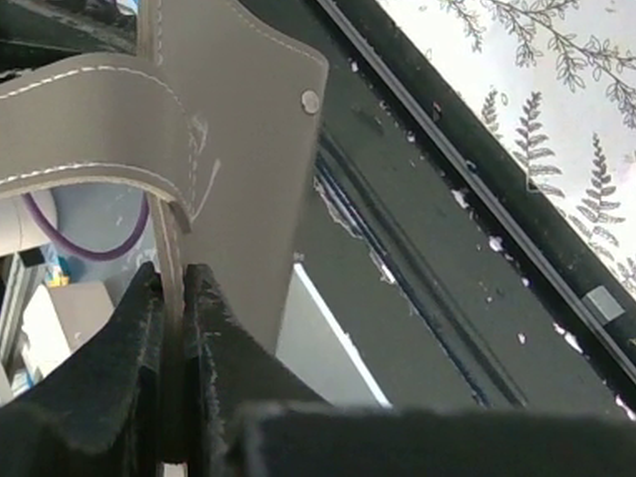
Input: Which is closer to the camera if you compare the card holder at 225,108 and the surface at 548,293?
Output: the card holder at 225,108
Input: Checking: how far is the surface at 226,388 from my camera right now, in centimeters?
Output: approx. 8.2 cm
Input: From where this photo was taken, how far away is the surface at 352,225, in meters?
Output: approx. 0.406 m
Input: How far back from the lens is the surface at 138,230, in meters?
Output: approx. 0.592 m
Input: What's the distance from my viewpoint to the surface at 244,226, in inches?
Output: approx. 6.8 in
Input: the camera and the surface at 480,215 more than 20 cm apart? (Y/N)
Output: Y
